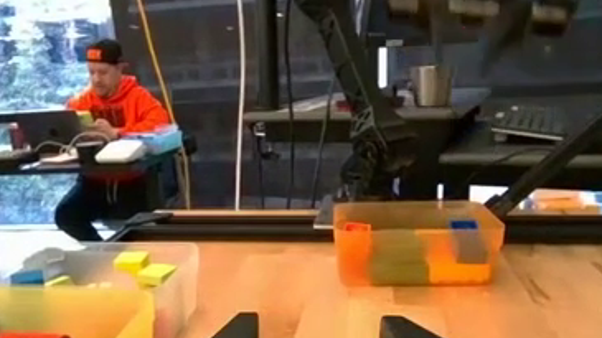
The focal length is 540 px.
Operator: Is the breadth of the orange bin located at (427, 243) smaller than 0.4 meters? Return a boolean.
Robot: true
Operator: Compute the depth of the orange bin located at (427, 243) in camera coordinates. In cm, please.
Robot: The depth is 58.6 centimeters.
